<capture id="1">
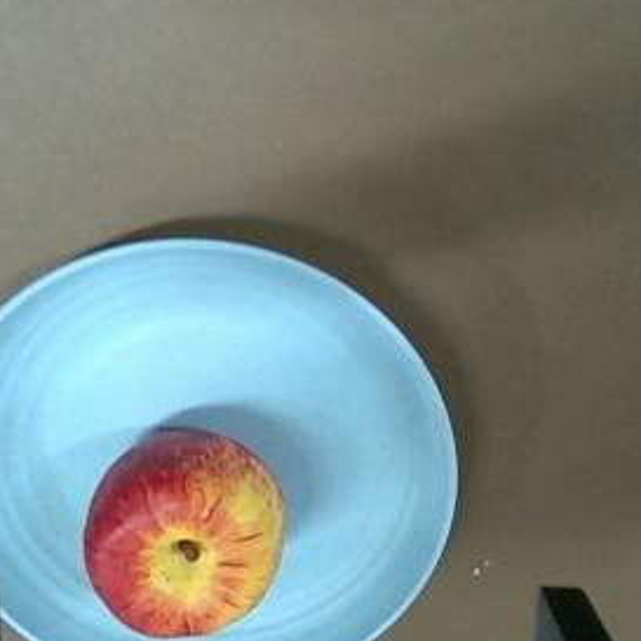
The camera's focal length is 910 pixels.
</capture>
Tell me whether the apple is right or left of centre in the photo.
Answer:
left
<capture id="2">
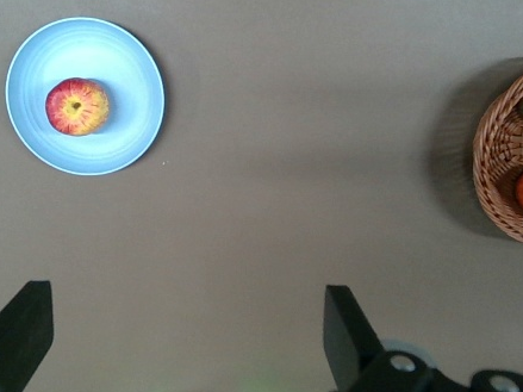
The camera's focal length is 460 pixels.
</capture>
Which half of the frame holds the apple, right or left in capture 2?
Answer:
left
